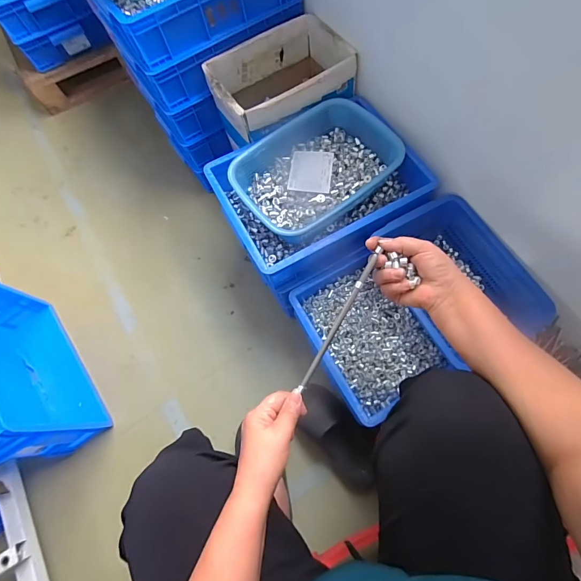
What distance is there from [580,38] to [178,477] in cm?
72.5

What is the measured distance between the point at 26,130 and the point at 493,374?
162.2 cm

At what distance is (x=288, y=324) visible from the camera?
0.954 meters

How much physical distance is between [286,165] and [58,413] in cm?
80.4

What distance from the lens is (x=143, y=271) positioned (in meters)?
1.032

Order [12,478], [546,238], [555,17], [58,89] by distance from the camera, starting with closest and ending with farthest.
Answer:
[555,17], [546,238], [12,478], [58,89]

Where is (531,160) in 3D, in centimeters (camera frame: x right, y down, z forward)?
(40.7, -22.0, 56.6)

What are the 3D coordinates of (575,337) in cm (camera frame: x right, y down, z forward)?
(54.6, 8.8, 65.7)

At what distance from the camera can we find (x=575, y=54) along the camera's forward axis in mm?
424

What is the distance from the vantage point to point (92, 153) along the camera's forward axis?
1249mm

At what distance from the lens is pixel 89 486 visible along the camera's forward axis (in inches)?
32.94

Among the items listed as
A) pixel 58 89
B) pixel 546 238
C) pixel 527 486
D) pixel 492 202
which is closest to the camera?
pixel 527 486

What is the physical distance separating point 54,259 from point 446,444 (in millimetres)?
1156

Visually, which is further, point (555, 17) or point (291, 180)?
point (291, 180)

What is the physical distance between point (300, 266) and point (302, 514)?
1.743ft

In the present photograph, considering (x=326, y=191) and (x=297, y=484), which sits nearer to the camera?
(x=326, y=191)

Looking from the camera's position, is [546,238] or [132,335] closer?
[546,238]

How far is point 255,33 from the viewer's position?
80.4cm

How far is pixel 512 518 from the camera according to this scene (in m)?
0.315

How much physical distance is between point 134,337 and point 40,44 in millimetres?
1024

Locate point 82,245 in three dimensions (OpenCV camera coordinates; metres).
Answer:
(-0.629, -0.141, 1.109)

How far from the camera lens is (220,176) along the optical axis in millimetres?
760

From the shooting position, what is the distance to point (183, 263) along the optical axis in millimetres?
1026
